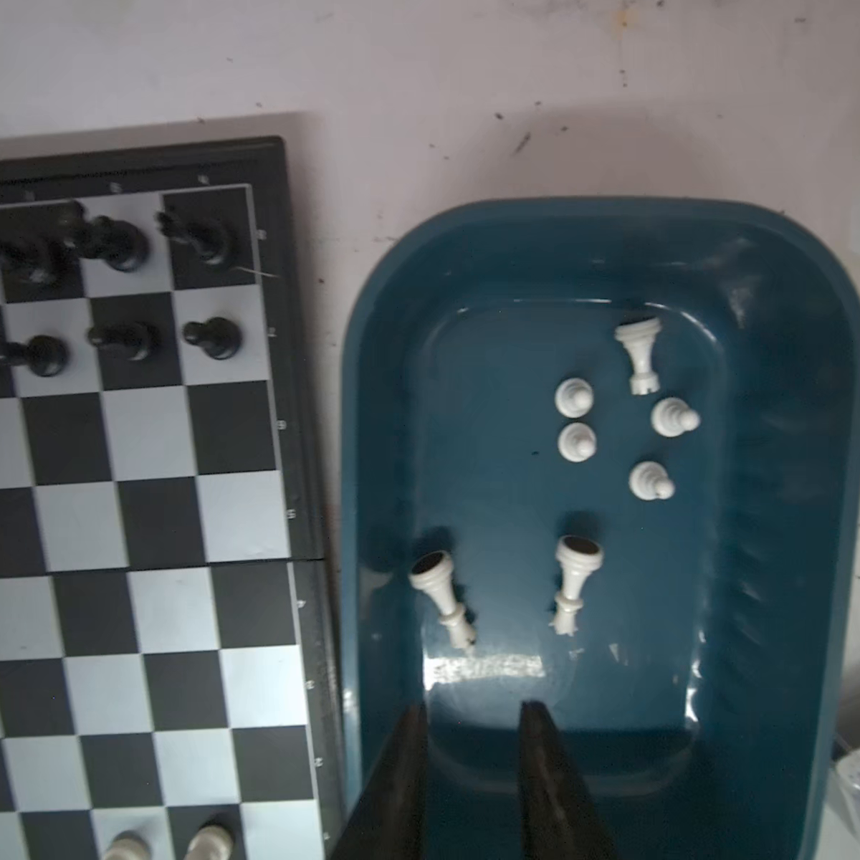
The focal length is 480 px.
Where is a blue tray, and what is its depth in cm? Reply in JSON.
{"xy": [787, 446], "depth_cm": 17.8}
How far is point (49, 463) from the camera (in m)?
0.205
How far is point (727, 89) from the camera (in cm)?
19.9
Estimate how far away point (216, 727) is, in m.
0.218
